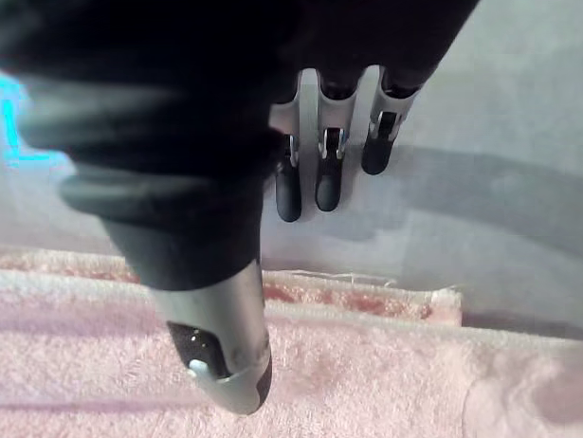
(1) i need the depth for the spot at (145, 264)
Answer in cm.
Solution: Roughly 5.3 cm from the viewpoint.
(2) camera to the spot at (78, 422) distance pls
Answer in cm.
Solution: Estimated at 13.0 cm.
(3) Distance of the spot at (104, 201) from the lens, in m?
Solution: The camera is 0.046 m from the spot at (104, 201).
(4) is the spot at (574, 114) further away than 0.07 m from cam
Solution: Yes
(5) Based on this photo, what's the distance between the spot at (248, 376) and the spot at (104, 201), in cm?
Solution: Straight line: 5.3 cm.
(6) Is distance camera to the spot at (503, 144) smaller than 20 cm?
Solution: Yes
